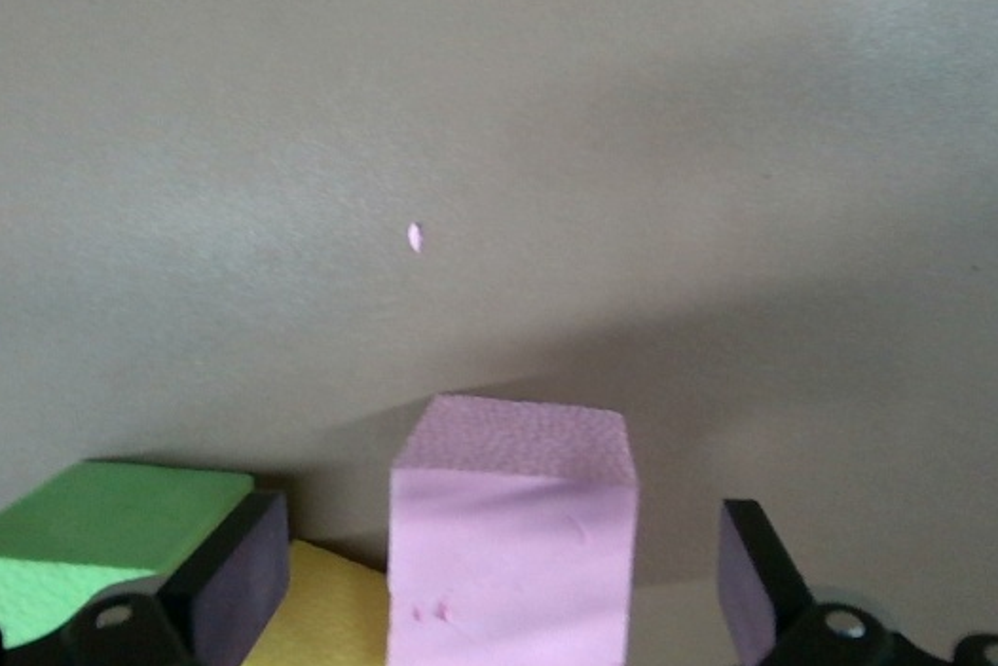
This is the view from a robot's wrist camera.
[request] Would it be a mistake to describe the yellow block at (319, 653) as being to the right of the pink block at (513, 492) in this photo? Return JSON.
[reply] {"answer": "yes"}
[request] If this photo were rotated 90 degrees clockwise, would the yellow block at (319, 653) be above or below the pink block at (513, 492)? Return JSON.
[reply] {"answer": "above"}
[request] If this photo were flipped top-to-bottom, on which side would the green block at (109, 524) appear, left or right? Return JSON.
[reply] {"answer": "left"}
